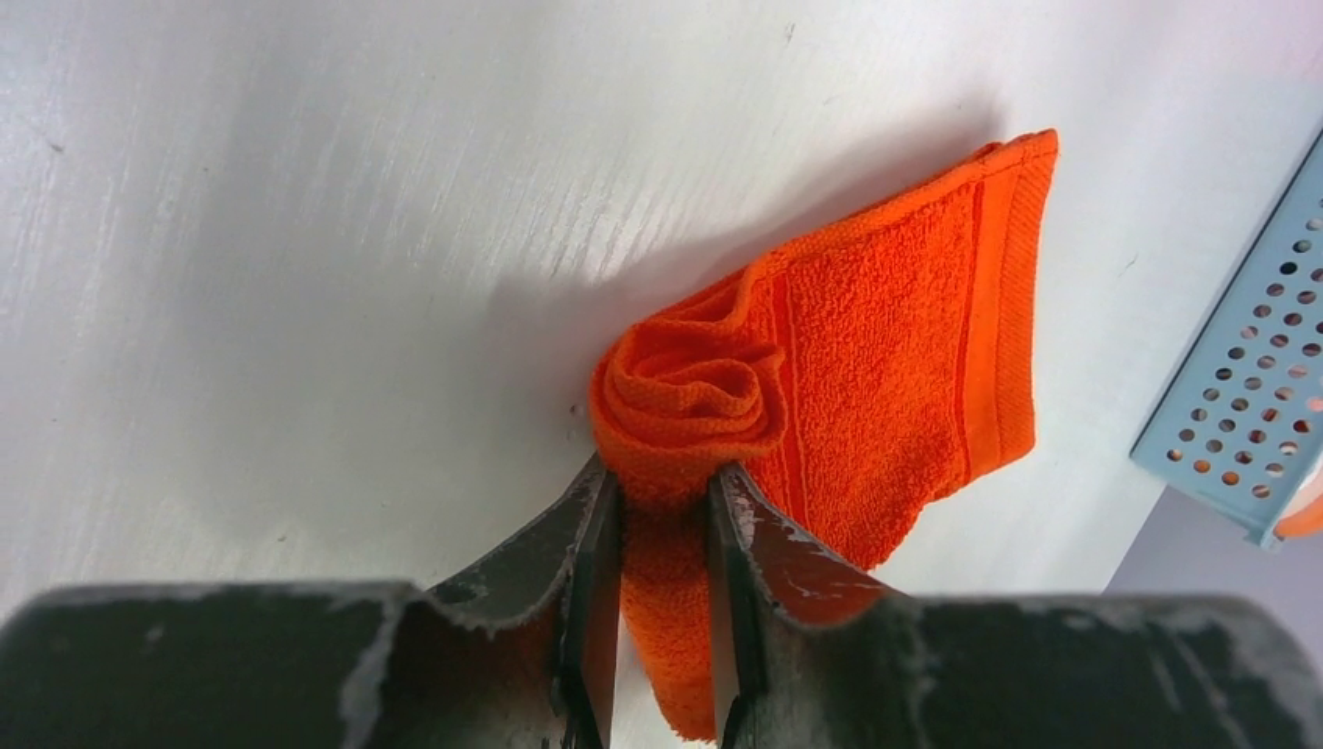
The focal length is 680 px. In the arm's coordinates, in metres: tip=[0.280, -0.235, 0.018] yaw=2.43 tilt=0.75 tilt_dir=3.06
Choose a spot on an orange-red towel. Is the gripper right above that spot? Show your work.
Orange-red towel: pixel (833, 370)
Going straight down, the gripper lands at: (632, 438)
Error right in the image ≈ 0.054 m
Error up in the image ≈ 0.007 m
Image right, in the arm's axes = (cos(yaw), sin(yaw)) = (cos(2.43), sin(2.43)) = (-0.757, 0.653)
Image up, in the arm's axes = (-sin(yaw), cos(yaw)) = (-0.653, -0.757)
Move = error right × image right + error up × image up = 0.054 × (-0.757, 0.653) + 0.007 × (-0.653, -0.757) = (-0.045, 0.030) m
Target = tip + move = (0.280, -0.235) + (-0.045, 0.030) = (0.235, -0.205) m
Distance to move = √((-0.045)² + 0.030²) = 0.054 m
Lined up (within 0.02 m)? 0.054 ≥ 0.02, so no
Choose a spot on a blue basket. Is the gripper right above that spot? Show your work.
Blue basket: pixel (1228, 443)
Going straight down, the gripper lands at: (632, 438)
Error right in the image ≈ 0.417 m
Error up in the image ≈ -0.145 m
Image right, in the arm's axes = (cos(yaw), sin(yaw)) = (cos(2.43), sin(2.43)) = (-0.757, 0.653)
Image up, in the arm's axes = (-sin(yaw), cos(yaw)) = (-0.653, -0.757)
Move = error right × image right + error up × image up = 0.417 × (-0.757, 0.653) + (-0.145) × (-0.653, -0.757) = (-0.221, 0.382) m
Target = tip + move = (0.280, -0.235) + (-0.221, 0.382) = (0.059, 0.147) m
Distance to move = √((-0.221)² + 0.382²) = 0.441 m
Lined up (within 0.02 m)? 0.441 ≥ 0.02, so no
